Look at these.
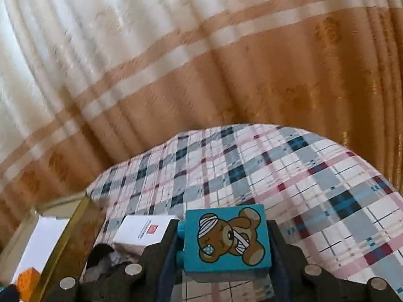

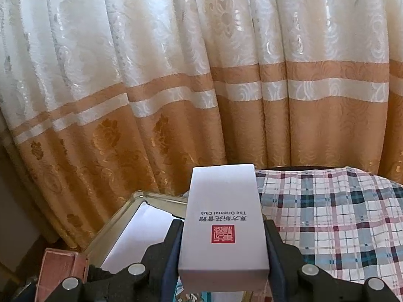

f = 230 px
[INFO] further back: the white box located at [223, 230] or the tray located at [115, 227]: the tray
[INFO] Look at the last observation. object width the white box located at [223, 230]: 3.9cm
